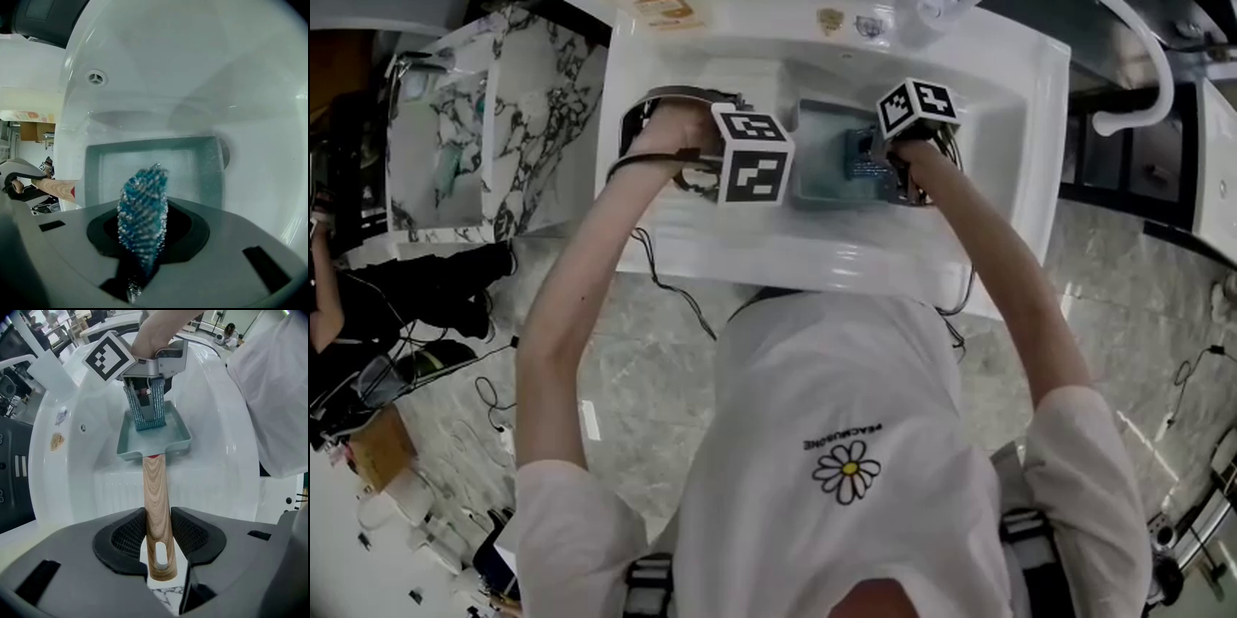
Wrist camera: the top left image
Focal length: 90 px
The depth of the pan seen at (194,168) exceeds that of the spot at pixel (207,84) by 2.4 inches.
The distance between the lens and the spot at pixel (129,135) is 7.0 inches.
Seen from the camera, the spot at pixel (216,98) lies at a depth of 3.4 inches.
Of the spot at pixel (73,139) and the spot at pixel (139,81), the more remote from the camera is the spot at pixel (73,139).
